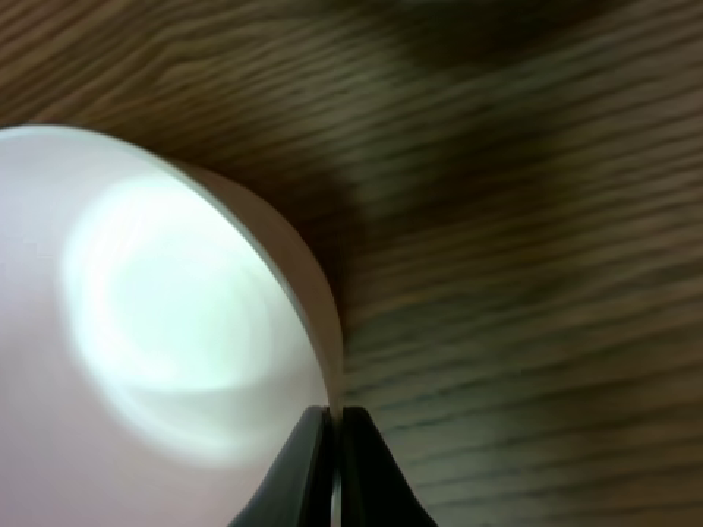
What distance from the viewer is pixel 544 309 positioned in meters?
0.129

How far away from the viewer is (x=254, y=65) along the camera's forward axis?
0.412ft

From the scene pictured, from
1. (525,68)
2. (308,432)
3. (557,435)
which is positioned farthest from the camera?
(557,435)

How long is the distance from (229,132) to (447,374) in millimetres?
93

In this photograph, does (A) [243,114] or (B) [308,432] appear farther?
(A) [243,114]

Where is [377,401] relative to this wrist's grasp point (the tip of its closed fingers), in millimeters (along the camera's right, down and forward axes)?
(12, 8, 50)

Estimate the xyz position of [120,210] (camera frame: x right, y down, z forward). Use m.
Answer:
(-0.066, -0.015, 0.133)

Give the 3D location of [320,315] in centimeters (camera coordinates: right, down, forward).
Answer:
(-0.8, 1.3, 12.1)

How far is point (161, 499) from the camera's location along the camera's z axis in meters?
0.143

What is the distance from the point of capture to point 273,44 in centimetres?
12.3

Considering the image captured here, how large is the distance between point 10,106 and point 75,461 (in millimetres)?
112

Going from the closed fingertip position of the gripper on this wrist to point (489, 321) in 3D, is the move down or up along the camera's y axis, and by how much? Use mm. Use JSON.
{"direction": "up", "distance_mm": 19}

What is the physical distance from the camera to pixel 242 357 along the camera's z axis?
0.144 meters

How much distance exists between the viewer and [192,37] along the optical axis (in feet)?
0.415

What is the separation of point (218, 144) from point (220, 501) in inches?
4.25

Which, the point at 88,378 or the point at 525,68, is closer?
the point at 525,68

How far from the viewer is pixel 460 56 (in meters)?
0.116

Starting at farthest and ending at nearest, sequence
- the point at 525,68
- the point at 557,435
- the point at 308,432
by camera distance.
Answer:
the point at 557,435 > the point at 525,68 > the point at 308,432

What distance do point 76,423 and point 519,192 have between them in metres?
0.148

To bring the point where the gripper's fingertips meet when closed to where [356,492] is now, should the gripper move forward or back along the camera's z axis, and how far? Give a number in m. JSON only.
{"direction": "back", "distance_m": 0.033}

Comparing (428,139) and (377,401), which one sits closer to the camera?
(428,139)

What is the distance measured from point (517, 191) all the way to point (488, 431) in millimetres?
70

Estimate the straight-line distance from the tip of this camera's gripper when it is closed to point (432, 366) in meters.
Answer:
0.052

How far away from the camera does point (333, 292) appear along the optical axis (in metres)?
0.138

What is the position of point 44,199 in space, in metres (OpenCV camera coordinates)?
(-0.081, -0.017, 0.121)

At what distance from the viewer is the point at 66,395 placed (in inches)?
5.74
